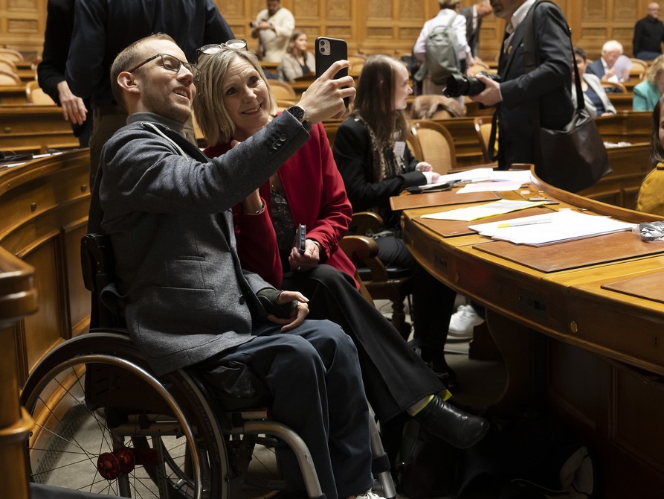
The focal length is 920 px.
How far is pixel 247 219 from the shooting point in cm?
223

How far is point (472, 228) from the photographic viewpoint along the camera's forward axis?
2.49 m

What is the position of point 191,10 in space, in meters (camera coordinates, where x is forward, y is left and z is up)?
(2.86, 0.43, 0.73)

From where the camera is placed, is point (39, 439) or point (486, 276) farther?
point (39, 439)

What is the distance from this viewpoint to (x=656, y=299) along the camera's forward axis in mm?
1560

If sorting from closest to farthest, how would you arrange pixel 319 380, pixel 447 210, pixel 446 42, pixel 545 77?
pixel 319 380, pixel 447 210, pixel 545 77, pixel 446 42

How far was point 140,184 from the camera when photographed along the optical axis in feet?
5.94

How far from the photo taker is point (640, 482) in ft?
7.12

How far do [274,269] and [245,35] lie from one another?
408 inches

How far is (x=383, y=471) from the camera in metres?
2.06

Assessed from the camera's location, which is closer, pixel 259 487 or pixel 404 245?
pixel 259 487

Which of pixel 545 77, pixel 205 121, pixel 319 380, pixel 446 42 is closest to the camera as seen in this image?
pixel 319 380

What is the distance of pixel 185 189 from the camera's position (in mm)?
1781

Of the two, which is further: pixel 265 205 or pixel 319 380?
pixel 265 205

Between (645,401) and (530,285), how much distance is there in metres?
0.52

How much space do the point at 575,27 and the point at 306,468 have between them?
1273 centimetres

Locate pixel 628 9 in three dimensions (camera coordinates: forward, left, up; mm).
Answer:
(13471, -4365, 3528)

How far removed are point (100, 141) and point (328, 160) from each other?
654mm

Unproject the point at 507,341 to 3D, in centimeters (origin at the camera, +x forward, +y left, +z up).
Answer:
(270, -52, -27)

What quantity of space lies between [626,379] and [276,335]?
0.93 metres

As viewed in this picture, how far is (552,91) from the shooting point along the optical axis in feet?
11.8

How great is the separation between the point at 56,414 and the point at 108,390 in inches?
38.1

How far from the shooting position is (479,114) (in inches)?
288
